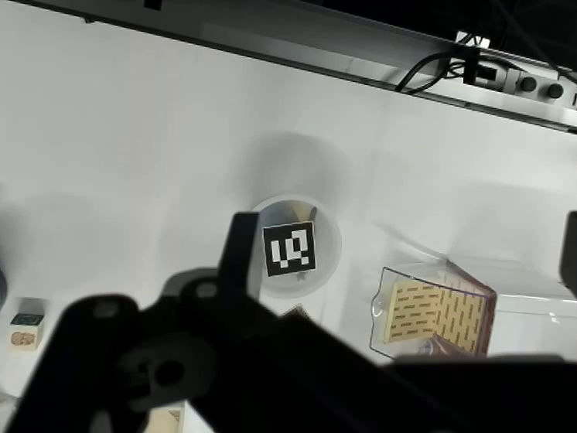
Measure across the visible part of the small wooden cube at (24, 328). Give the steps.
True size ≈ 3.9 cm
Opposite edges: (22, 349), (27, 313)
Size in pixels = √((27 − 22)² + (349 − 313)²) = 36 px
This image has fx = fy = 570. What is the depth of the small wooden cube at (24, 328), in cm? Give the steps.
Distance from the camera = focal length × true size ÷ size in pixels = 570 × 3.9 ÷ 36 = 61.8 cm
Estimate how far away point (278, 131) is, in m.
0.678
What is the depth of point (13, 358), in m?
0.656
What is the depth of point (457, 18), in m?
1.405
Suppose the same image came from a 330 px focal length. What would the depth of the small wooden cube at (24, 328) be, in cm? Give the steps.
Distance from the camera = focal length × true size ÷ size in pixels = 330 × 3.9 ÷ 36 = 35.8 cm
